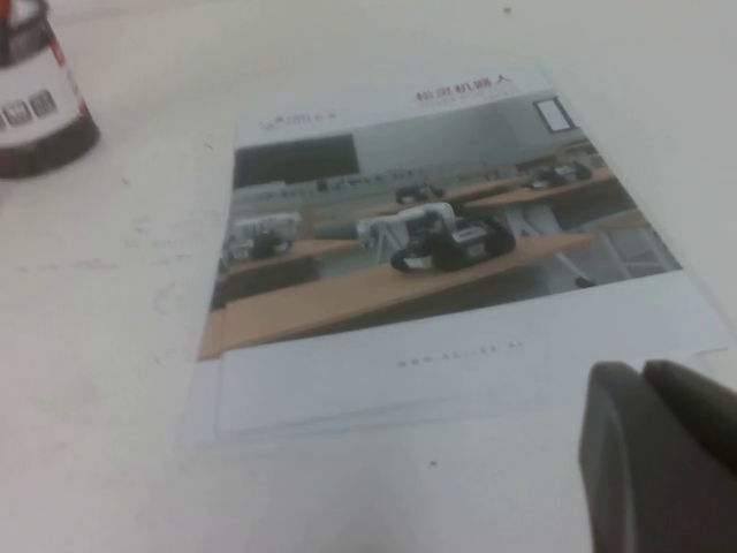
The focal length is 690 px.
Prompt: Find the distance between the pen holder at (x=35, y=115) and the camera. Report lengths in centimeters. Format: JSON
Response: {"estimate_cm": 48.2}

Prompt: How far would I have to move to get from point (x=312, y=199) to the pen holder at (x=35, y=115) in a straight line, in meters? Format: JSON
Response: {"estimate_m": 0.216}

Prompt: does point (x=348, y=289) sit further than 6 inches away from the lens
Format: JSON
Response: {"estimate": true}

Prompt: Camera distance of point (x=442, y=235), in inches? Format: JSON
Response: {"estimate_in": 14.5}

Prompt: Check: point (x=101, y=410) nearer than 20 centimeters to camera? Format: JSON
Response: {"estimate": false}

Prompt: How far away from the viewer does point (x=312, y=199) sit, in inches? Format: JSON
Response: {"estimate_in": 16.4}

